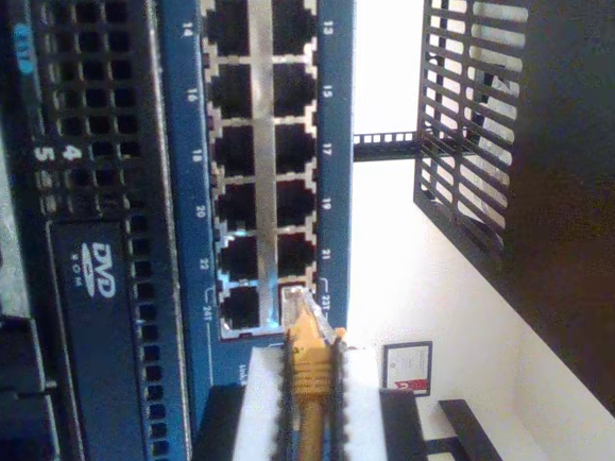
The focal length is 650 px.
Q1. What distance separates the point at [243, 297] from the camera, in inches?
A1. Approximately 6.8 inches.

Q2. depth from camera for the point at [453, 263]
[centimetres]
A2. Approximately 342.3 centimetres.

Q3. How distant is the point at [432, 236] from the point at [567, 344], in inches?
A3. Approximately 118.1 inches.

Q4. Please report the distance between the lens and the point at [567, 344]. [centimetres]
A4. Approximately 36.2 centimetres.

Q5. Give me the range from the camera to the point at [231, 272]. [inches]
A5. Approximately 6.7 inches.

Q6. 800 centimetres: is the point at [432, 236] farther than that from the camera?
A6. No.

